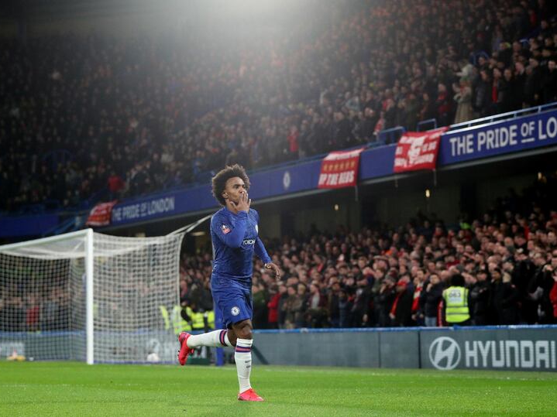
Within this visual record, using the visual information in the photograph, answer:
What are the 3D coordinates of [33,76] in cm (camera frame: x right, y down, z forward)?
(-1082, -586, 4290)

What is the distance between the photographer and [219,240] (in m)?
8.43

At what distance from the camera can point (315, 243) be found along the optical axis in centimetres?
2668

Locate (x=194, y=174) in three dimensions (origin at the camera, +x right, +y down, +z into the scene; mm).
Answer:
(-2749, -1110, 31555)

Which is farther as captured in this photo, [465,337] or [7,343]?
[7,343]

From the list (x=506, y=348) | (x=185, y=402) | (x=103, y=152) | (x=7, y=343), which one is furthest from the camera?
(x=103, y=152)

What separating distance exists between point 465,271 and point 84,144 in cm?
2439

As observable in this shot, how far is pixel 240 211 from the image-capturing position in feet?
27.3

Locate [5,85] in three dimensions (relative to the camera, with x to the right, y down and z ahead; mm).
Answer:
(-11913, -5366, 42289)

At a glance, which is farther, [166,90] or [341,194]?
[166,90]

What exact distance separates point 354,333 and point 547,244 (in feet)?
12.9

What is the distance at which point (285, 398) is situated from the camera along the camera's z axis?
870 centimetres

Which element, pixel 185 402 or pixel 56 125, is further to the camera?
pixel 56 125

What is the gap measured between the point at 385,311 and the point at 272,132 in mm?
10384

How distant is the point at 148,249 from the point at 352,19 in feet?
42.4

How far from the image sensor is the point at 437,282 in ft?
57.4

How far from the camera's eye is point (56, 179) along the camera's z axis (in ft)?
123

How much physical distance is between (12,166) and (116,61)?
23.4ft

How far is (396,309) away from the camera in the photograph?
18.5 meters

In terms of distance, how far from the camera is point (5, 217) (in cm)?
3781

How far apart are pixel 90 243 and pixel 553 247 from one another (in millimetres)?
9023

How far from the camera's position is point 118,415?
275 inches

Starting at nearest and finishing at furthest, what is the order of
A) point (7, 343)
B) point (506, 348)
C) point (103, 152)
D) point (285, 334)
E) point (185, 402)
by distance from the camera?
point (185, 402) < point (506, 348) < point (285, 334) < point (7, 343) < point (103, 152)
